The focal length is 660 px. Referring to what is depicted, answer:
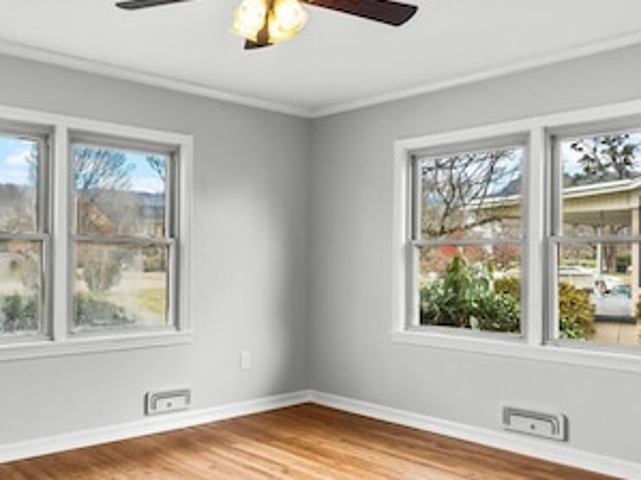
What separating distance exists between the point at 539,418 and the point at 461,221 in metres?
1.47

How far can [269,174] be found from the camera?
5507 mm

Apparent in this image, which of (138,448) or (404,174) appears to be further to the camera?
(404,174)

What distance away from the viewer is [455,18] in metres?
3.78

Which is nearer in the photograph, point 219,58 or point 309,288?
point 219,58

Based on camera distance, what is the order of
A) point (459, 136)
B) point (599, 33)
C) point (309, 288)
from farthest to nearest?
point (309, 288), point (459, 136), point (599, 33)

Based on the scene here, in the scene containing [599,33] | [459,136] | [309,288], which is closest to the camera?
[599,33]

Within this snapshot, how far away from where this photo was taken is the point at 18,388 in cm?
383

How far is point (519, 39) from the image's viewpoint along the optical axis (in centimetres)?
420

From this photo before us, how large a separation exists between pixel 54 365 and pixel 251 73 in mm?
2417

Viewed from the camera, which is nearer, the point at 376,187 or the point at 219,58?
the point at 219,58

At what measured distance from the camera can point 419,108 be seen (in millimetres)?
5202

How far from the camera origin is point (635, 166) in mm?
4364

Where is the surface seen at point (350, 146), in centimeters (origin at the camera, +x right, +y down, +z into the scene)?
(21, -76, 561)

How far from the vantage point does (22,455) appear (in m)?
3.81

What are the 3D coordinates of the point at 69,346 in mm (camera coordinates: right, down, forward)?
(-1643, 696, 4087)

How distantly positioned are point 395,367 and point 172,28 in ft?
9.91

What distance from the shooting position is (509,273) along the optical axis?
4.87 metres

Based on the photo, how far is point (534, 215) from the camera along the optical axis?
4.65m

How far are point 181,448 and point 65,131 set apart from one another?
7.29 ft

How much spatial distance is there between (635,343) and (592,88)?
1.56 meters

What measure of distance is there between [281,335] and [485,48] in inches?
106

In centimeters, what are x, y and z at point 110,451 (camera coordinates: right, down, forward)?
(-137, 138, 408)
